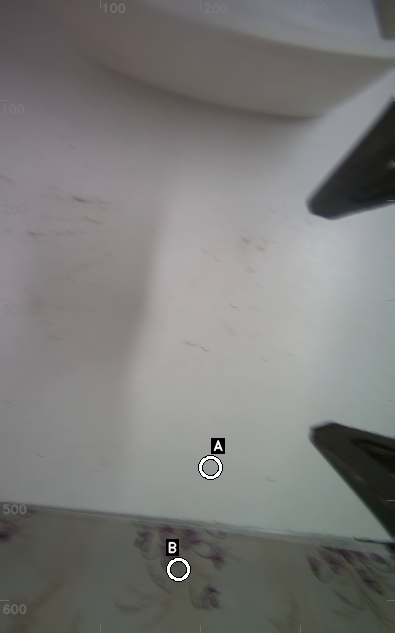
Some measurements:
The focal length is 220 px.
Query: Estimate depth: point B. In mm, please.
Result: The depth of point B is 251 mm.
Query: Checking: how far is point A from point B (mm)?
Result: From point A to point B it is 135 mm.
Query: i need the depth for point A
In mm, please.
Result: Along the camera's viewing axis, point A is 230 mm out.
